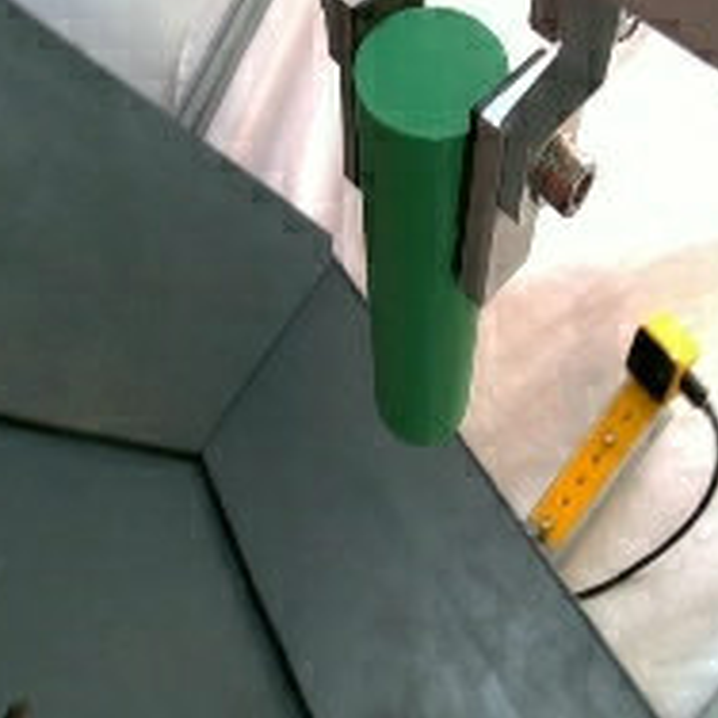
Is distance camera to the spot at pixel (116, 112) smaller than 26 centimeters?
Nope.
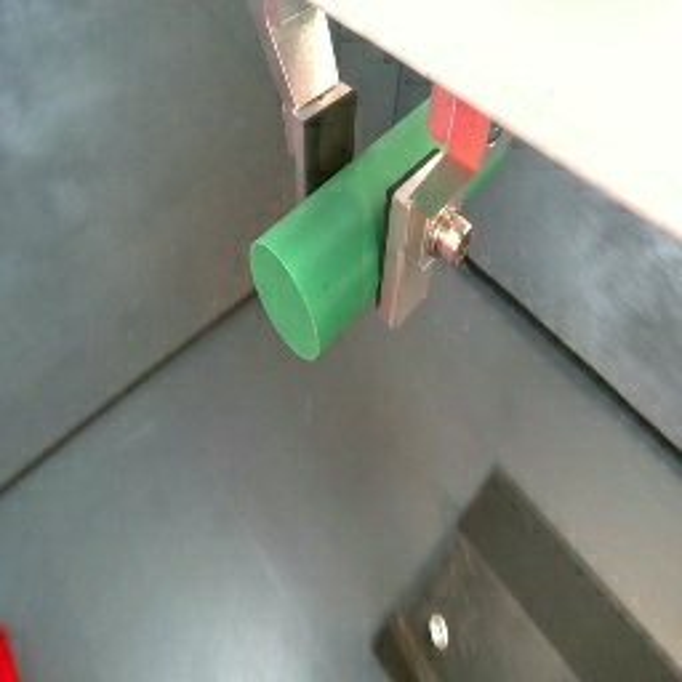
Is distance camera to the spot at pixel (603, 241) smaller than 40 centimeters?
Yep.
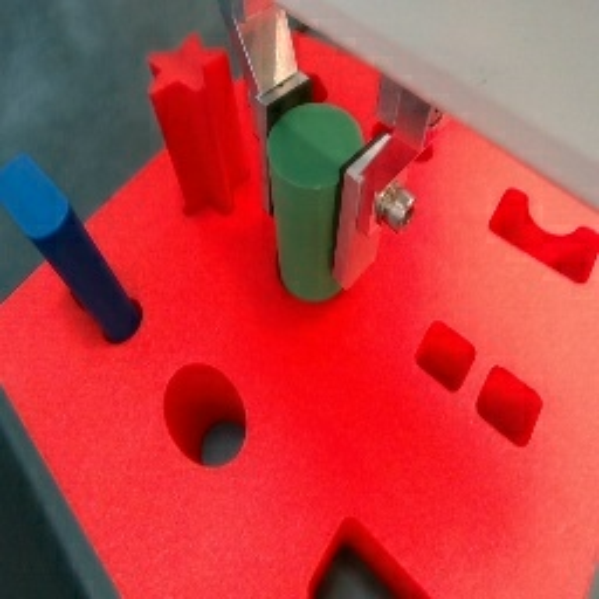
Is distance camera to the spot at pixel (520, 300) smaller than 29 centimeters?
Yep.
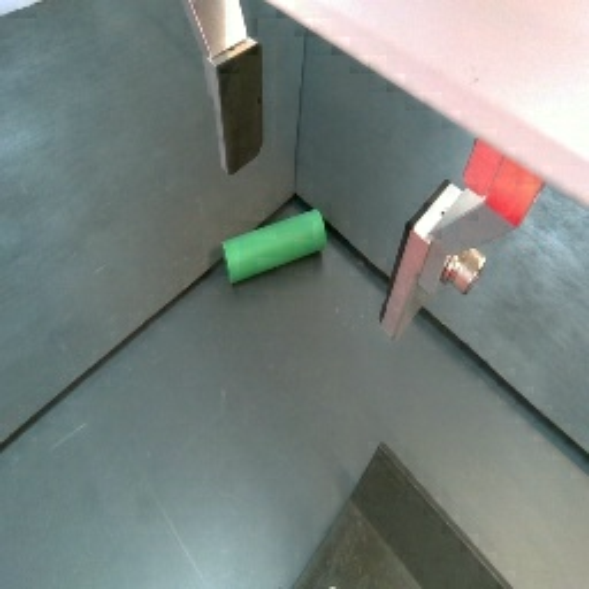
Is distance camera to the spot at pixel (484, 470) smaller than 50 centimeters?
Yep.
